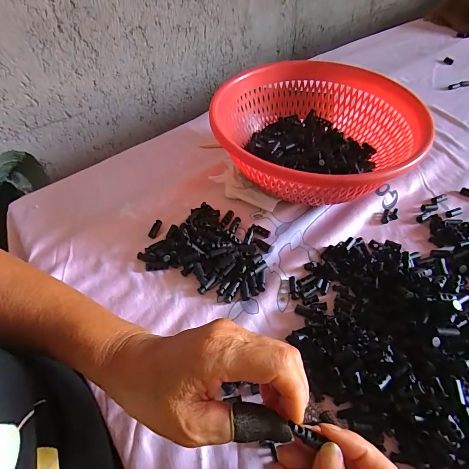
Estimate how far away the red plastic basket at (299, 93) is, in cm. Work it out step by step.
Edges: (210, 126), (434, 126)
Physical size ≈ 29.9 cm
Apparent size = 434 − 210 = 224 px
Focal length ≈ 320 px
Depth = focal length × physical size / apparent size = 320 × 29.9 / 224 = 42.7 cm
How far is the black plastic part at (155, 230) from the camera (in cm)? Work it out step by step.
Edges: (160, 220), (150, 238)
Physical size ≈ 2.6 cm
Apparent size = √((160 − 150)² + (238 − 220)²) = 21 px
Depth = focal length × physical size / apparent size = 320 × 2.6 / 21 = 39.6 cm
